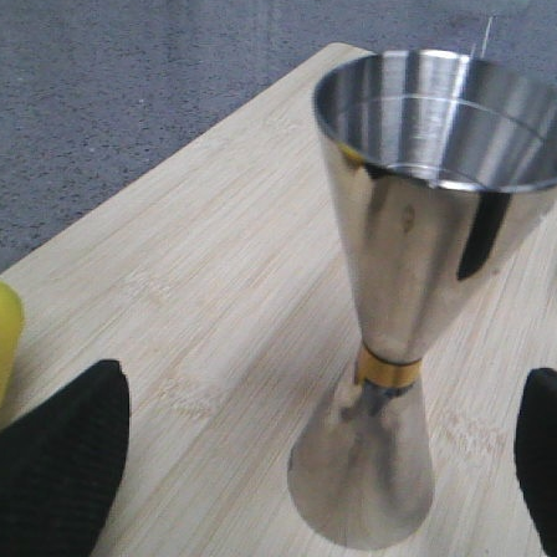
finger-to-jigger at [450, 152] gap:
5.5 centimetres
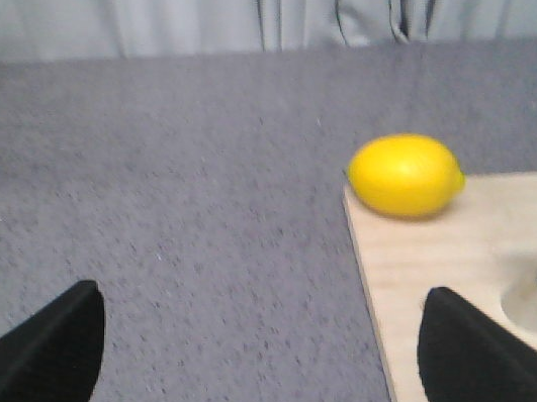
finger-to-jigger at [534, 303] gap:
28.2 centimetres
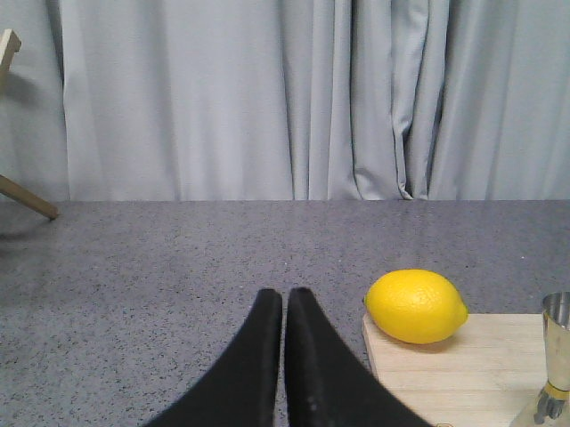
finger-to-jigger at [549, 411] gap:
29.0 centimetres
